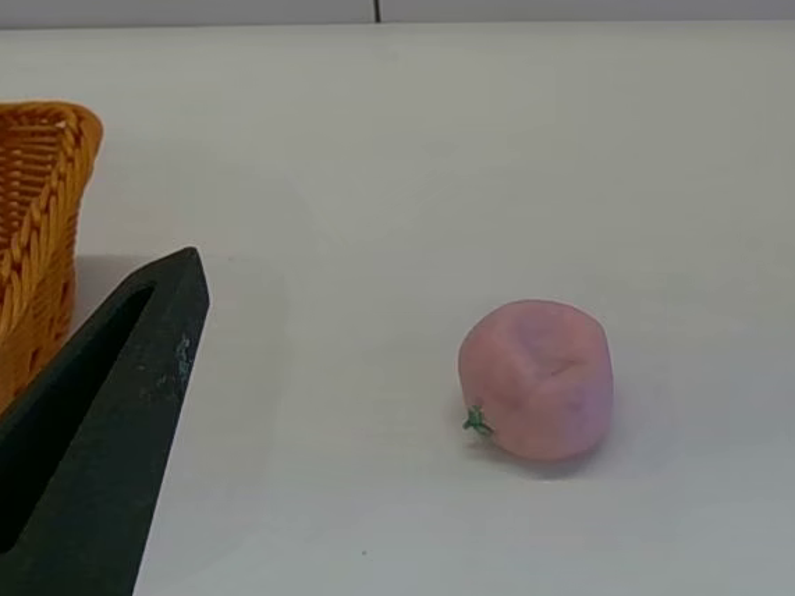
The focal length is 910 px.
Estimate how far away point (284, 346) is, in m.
0.453
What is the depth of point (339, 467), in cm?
39.6
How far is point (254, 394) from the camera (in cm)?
43.0
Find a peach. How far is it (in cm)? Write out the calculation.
Location: (533, 358)
Edge pixels: (535, 301), (535, 460)
Apparent size = 460 − 301 = 159 px
True size ≈ 6.8 cm
Distance from the camera = focal length × true size / apparent size = 910 × 6.8 / 159 = 38.9 cm
